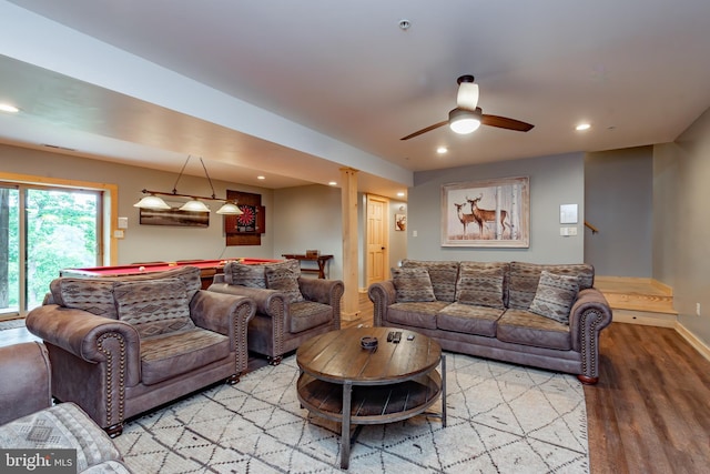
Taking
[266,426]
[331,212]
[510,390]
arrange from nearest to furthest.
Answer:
[266,426]
[510,390]
[331,212]

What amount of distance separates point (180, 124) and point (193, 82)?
0.38 m

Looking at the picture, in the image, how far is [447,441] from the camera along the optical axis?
1.96 m

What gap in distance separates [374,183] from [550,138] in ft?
8.96

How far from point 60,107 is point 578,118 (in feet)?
15.0

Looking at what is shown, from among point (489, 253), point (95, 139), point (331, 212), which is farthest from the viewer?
point (331, 212)

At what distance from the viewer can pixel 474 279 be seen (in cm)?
386

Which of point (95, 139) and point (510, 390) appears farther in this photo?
point (95, 139)

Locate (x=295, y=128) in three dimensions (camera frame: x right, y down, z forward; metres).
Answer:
(-0.65, -1.19, 3.64)

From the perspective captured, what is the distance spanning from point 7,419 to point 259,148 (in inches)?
112

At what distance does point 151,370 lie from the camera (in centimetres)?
213

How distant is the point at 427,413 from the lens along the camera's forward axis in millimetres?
2236

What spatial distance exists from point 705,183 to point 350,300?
4142 mm

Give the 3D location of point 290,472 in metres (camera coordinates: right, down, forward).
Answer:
(-0.33, 1.20, 1.70)

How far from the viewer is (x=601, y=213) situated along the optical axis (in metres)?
6.11

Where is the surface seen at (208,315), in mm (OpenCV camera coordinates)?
(-1243, 666, 2814)

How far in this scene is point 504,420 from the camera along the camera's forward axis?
86.4 inches

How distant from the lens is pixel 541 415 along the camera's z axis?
2252 millimetres

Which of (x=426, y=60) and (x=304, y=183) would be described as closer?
(x=426, y=60)

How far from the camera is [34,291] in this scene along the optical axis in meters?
5.08

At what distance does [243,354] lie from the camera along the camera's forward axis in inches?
110

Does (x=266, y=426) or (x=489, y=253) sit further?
(x=489, y=253)

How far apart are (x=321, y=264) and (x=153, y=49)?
5.26 meters
